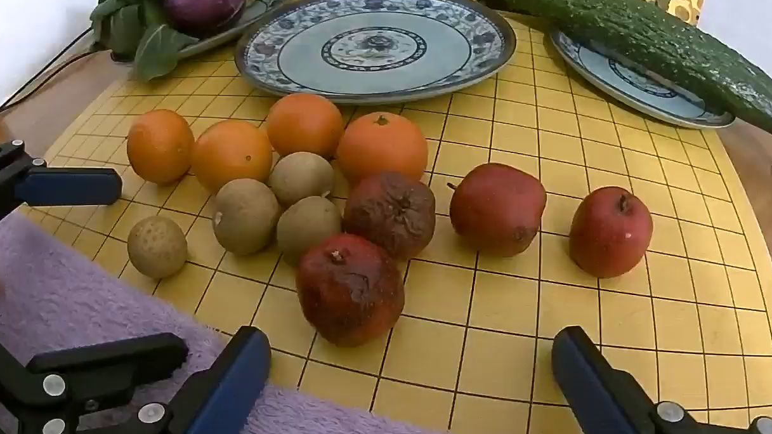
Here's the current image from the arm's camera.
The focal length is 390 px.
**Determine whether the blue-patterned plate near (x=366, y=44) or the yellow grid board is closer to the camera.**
yellow grid board

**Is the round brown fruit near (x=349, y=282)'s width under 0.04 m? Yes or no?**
Yes.

